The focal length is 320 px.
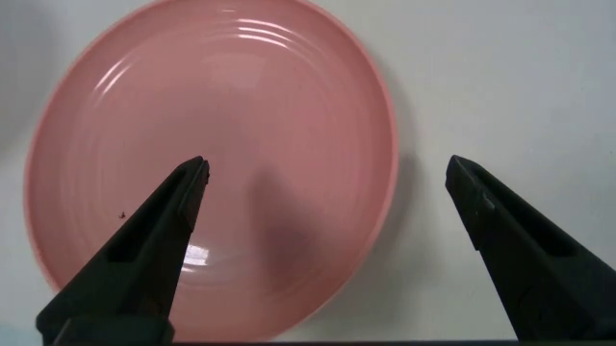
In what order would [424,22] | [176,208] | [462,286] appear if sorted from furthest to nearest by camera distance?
[424,22] → [462,286] → [176,208]

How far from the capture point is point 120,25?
0.166 m

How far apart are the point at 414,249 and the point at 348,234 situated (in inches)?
1.27

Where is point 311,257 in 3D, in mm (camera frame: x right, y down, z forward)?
(2, 36, 140)

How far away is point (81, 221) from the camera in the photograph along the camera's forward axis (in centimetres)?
15.9

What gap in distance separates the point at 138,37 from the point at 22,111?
0.092 meters

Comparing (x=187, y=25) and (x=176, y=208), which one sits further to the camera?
(x=187, y=25)

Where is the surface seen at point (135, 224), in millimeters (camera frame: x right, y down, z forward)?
(-51, 15, 94)

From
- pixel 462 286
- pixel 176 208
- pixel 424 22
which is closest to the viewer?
pixel 176 208

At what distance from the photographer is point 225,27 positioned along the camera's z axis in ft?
0.562

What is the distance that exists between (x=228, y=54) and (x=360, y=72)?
3.03 inches

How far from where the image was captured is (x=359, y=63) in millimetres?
148

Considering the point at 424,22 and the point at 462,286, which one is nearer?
the point at 462,286

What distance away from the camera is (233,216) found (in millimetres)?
158

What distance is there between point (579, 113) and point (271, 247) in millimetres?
158

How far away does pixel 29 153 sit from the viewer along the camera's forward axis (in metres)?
0.154

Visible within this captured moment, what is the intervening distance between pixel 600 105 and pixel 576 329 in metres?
0.131

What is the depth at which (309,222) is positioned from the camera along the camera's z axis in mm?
148

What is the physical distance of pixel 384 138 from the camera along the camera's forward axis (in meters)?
0.139

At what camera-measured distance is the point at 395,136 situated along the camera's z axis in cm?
13.4

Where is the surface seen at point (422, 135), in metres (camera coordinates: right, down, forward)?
(0.057, -0.020, 0.154)

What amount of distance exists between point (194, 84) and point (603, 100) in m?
0.205

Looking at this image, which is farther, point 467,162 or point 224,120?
point 224,120
